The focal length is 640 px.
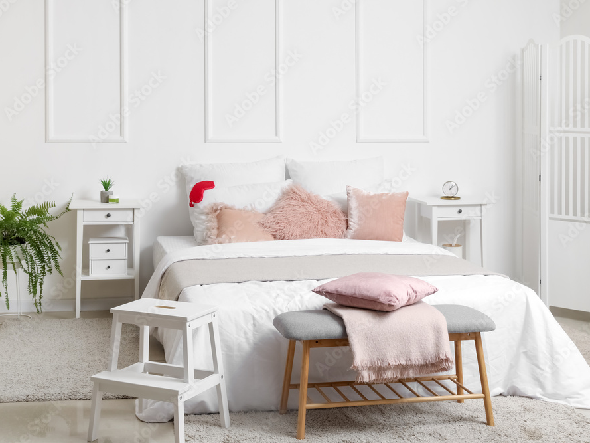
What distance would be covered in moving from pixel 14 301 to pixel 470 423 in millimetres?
3168

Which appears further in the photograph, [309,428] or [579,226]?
[579,226]

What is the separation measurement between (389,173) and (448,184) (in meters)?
0.44

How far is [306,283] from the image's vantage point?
2902 millimetres

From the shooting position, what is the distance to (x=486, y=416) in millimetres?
2550

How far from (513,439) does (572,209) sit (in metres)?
2.25

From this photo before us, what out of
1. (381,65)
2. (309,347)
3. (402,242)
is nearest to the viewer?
(309,347)

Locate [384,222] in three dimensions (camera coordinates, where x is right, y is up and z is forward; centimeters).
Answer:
(56, -1, 398)

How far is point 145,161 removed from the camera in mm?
4414

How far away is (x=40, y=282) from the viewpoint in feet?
13.2

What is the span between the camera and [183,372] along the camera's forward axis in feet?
7.81

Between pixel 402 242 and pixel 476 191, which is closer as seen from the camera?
pixel 402 242

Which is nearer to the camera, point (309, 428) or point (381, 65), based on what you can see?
point (309, 428)

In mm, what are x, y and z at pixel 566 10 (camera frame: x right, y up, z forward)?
(2008, 1561, 4717)

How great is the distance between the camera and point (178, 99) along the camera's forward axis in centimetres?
442

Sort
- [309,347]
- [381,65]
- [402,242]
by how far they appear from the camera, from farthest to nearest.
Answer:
[381,65], [402,242], [309,347]

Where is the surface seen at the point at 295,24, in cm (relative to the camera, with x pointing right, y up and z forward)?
(0, 139, 452)

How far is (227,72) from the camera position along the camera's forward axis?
4.45m

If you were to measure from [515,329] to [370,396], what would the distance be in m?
0.70

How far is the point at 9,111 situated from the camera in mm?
4236

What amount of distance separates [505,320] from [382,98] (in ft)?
7.63

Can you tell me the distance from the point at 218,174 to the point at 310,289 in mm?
1659

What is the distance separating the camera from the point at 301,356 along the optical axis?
2.54 meters
